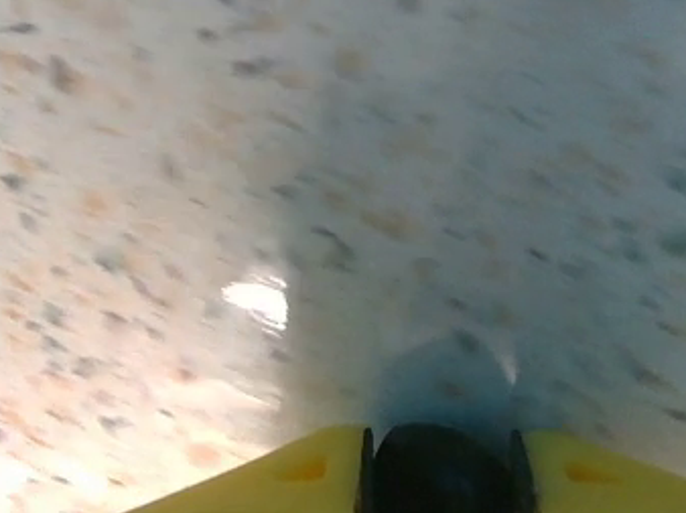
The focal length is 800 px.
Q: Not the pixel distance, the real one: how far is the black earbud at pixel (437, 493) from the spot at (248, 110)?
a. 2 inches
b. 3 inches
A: a
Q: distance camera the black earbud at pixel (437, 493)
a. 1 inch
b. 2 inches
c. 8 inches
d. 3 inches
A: d
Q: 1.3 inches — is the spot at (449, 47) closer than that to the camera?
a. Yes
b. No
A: b
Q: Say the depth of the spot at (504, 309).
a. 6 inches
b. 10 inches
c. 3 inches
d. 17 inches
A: c
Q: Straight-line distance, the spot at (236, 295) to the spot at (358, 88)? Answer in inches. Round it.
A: 1 inch
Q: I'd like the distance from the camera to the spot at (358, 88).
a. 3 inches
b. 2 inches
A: a
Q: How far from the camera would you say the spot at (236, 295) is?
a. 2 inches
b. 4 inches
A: b
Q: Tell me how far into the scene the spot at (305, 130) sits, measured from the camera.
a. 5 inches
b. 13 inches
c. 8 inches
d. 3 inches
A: d
